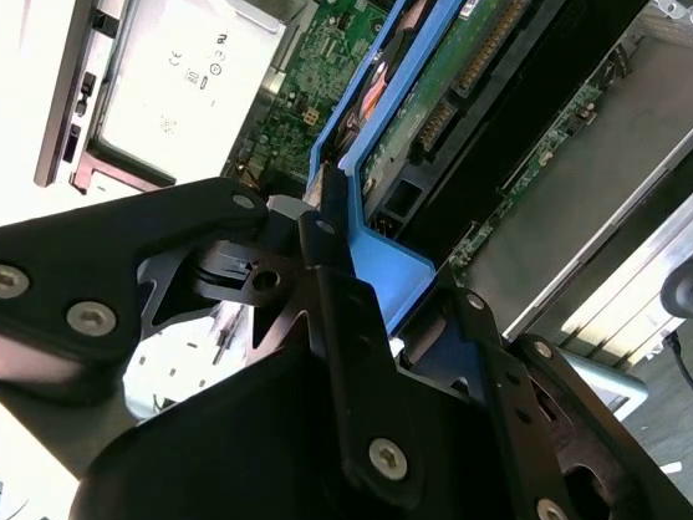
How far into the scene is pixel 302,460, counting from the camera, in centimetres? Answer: I'd estimate 6.6 cm.
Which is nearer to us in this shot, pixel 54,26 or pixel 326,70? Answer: Looks like pixel 54,26.
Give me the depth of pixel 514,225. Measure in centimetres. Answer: Roughly 46.0 cm from the viewpoint.
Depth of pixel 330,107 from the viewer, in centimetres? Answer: It's roughly 42.8 cm from the lens.
